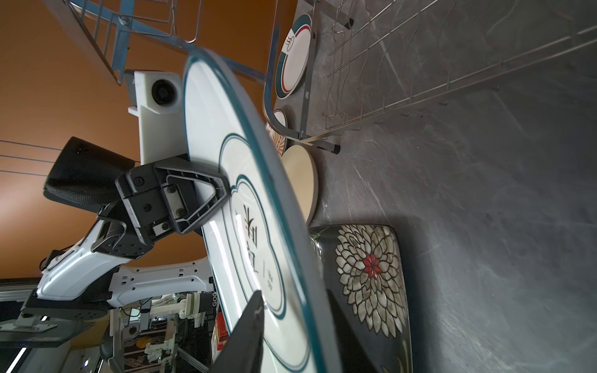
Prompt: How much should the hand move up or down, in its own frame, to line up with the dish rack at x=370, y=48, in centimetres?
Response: up 11

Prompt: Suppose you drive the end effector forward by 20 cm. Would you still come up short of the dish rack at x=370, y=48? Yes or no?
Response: Yes.

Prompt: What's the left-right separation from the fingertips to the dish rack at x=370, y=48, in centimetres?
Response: right 13

